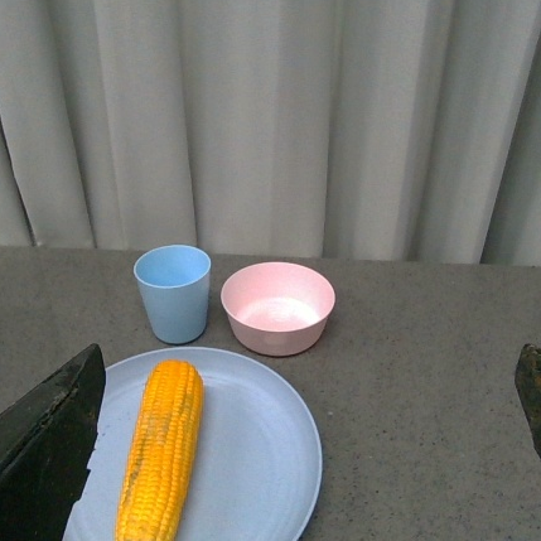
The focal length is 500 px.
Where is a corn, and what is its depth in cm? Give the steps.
Pixel: (167, 426)
Endpoints: (131, 447), (193, 459)
Apparent size = √((193 - 131)² + (459 - 447)²) = 63 px
Actual size ≈ 4.7 cm
Distance = focal length × actual size / apparent size = 500 × 4.7 / 63 = 37.3 cm
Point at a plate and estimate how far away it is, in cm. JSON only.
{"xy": [254, 489], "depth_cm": 38.2}
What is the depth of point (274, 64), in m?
0.553
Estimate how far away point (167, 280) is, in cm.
55.3
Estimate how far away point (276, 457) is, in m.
0.406
